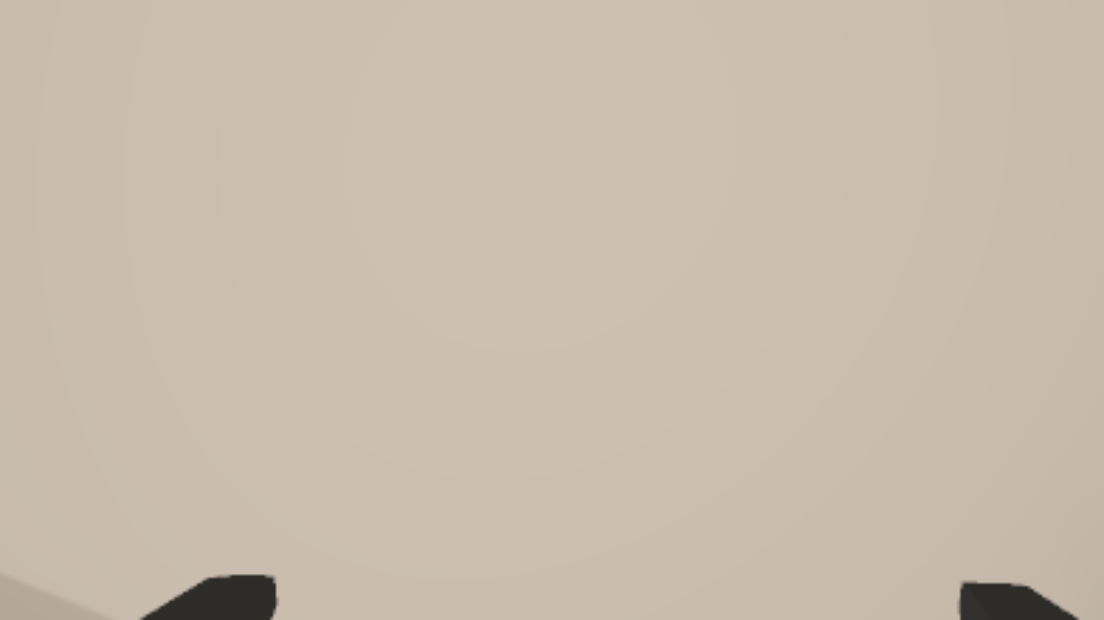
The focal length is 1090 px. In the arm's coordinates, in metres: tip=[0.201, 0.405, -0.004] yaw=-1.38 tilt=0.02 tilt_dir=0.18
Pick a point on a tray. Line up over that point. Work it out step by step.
Tray: pixel (598, 291)
Where the gripper would land: (621, 404)
Error right in the picture ≈ -0.004 m
Error up in the picture ≈ 0.017 m
Picture right, in the arm's axes = (cos(yaw), sin(yaw)) = (cos(-1.38), sin(-1.38)) = (0.190, -0.982)
Picture up, in the arm's axes = (-sin(yaw), cos(yaw)) = (0.982, 0.190)
Move = error right · picture right + error up · picture up = -0.004 · (0.190, -0.982) + 0.017 · (0.982, 0.190) = (0.016, 0.007) m
Goal = tip + move = (0.201, 0.405) + (0.016, 0.007) = (0.217, 0.412) m
Distance to move = √(0.016² + 0.007²) = 0.017 m
Lined up to begin with (within 0.02 m)? 0.017 < 0.02, so yes
